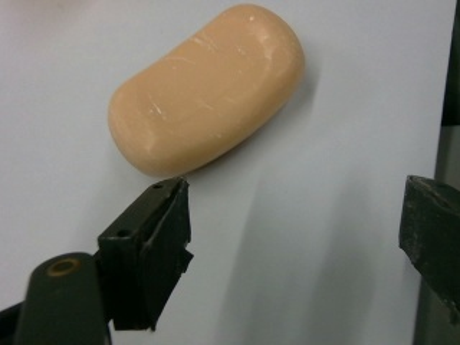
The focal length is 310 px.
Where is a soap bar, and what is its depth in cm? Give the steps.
Position in the image: (189, 108)
Endpoints: (123, 154), (292, 33)
Size in pixels = √((292 − 123)² + (154 − 33)²) = 208 px
Actual size ≈ 9.3 cm
Depth = focal length × actual size ÷ size in pixels = 310 × 9.3 ÷ 208 = 13.9 cm
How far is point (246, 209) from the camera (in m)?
0.142
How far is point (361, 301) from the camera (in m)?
0.123
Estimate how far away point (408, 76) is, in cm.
14.7
